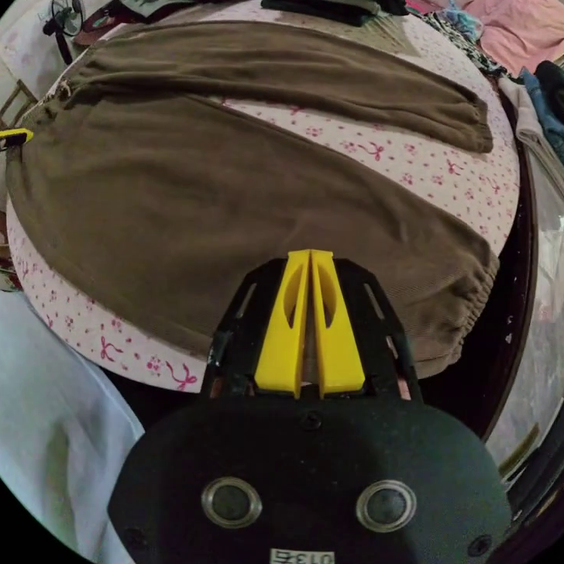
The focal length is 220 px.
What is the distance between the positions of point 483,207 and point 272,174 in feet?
0.960

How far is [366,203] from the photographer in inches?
7.79

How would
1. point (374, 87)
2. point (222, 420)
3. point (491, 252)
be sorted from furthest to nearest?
point (374, 87), point (491, 252), point (222, 420)

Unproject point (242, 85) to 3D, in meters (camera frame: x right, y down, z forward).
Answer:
(-0.061, -0.250, 0.207)

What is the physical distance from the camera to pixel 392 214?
0.645ft

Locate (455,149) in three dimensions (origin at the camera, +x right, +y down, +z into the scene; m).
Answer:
(0.253, -0.189, 0.213)

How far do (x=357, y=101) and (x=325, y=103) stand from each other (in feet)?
0.148

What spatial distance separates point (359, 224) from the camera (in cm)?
19.7

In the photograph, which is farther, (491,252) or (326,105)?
(326,105)

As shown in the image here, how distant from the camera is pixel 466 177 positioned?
209 mm

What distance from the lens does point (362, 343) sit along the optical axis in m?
0.070

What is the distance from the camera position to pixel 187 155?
205mm

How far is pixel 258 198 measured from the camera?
0.200 m

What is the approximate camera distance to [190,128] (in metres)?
0.208

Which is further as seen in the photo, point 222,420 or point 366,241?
point 366,241

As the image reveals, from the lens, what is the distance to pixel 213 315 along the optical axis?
0.192 m

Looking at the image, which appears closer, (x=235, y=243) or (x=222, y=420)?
(x=222, y=420)

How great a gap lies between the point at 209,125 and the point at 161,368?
26.9 cm

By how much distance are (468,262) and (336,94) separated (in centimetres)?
26.8

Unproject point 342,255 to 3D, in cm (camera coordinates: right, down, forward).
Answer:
(5.6, -2.4, 19.4)

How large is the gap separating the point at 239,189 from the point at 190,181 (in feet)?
0.182

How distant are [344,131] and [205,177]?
17.2cm

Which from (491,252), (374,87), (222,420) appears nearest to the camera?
(222,420)
